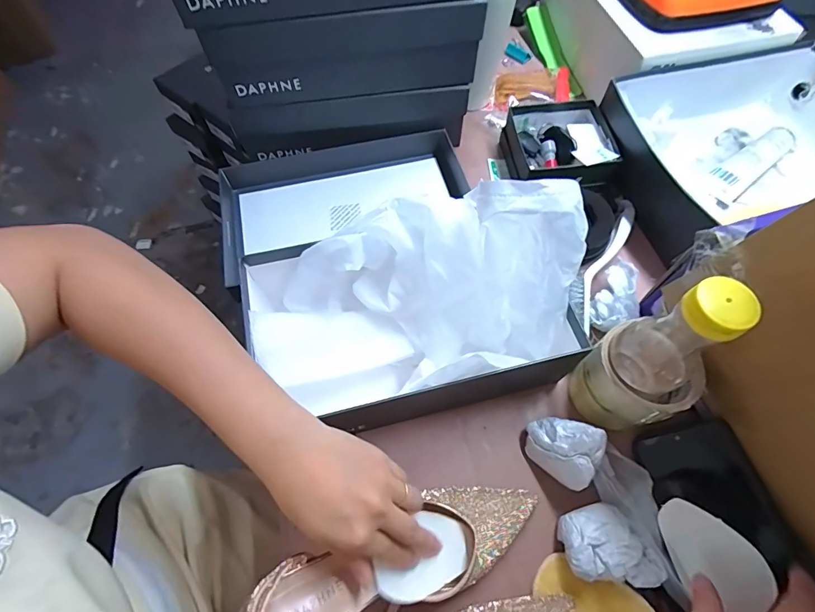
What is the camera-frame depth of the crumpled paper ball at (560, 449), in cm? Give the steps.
Edges: (524, 448), (606, 448)
Actual span across the view ≈ 7.5 cm
Apparent span = 606 - 524 = 82 px
Focal length ≈ 410 px
Distance from the camera = focal length · actual span / apparent span = 410 · 7.5 / 82 = 37.5 cm
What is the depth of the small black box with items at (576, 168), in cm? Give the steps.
Edges: (499, 142), (616, 143)
Actual span across the view ≈ 16.0 cm
Apparent span = √((616 - 499)² + (143 - 142)²) = 117 px
Distance from the camera = focal length · actual span / apparent span = 410 · 16.0 / 117 = 56.1 cm
